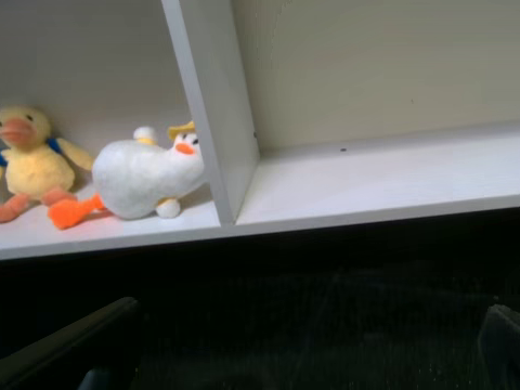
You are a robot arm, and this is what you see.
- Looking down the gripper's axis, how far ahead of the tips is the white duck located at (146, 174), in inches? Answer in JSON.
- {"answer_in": 8.9}
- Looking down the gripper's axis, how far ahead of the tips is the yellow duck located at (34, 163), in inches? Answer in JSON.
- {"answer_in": 11.3}
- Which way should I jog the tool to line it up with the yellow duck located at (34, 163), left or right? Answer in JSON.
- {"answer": "left"}
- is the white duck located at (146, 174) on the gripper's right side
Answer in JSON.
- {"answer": false}
